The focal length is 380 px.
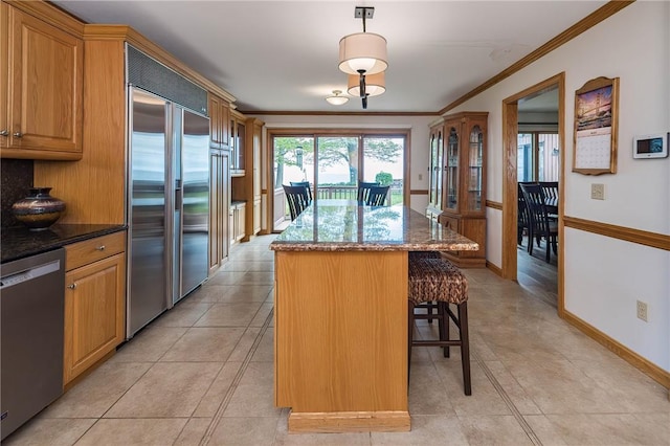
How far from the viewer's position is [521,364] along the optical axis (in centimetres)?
239

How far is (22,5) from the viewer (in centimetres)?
201

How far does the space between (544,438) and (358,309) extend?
1.01 meters

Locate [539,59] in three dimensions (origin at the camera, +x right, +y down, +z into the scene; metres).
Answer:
(1.93, -1.55, 3.59)

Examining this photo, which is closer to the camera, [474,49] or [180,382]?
[180,382]

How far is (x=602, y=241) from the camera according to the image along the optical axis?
273 centimetres

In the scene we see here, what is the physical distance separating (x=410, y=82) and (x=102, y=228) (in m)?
3.97

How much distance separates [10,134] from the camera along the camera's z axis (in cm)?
200

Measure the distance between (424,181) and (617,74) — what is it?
4.80 metres

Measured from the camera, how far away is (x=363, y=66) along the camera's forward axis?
265 centimetres

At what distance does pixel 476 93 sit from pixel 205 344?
4719 mm

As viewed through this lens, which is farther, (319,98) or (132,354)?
(319,98)

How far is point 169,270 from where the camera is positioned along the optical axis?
3.14 metres

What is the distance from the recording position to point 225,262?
5.13 m

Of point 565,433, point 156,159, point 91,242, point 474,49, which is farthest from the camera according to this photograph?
point 474,49

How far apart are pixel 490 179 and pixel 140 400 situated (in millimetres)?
4462

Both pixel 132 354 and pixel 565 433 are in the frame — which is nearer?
pixel 565 433

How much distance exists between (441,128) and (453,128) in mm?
401

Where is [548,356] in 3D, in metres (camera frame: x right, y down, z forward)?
(1.41, 0.88, 2.51)

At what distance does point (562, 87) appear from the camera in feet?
10.5

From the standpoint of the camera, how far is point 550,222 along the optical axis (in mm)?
5160

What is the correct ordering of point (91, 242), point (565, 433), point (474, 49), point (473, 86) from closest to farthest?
point (565, 433) → point (91, 242) → point (474, 49) → point (473, 86)

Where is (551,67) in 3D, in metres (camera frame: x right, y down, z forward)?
(1.93, -1.39, 3.39)
